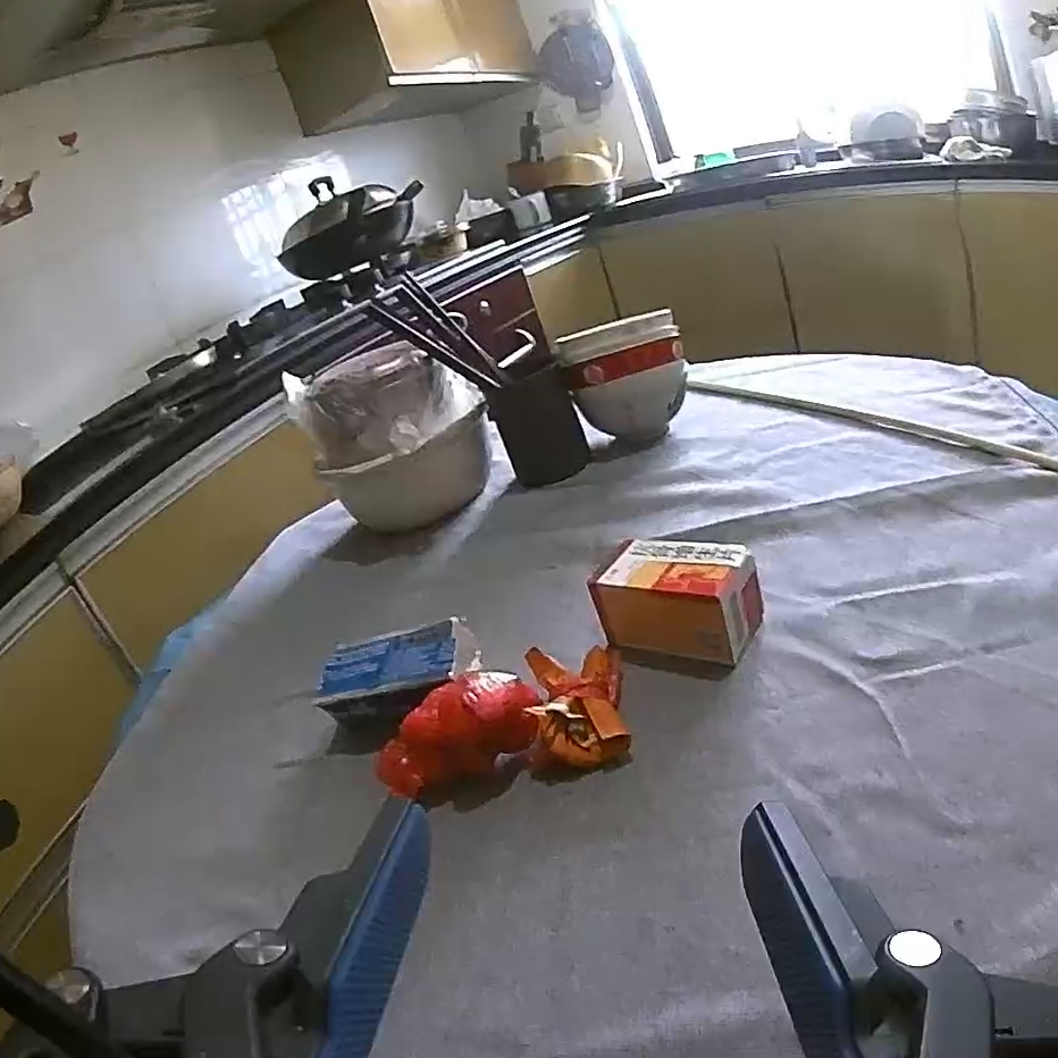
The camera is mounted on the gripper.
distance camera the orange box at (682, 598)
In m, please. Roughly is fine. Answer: The camera is 0.36 metres from the orange box at (682, 598).
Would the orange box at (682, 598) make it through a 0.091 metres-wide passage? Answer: yes
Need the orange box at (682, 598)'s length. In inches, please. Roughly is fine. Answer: Estimated 4 inches.
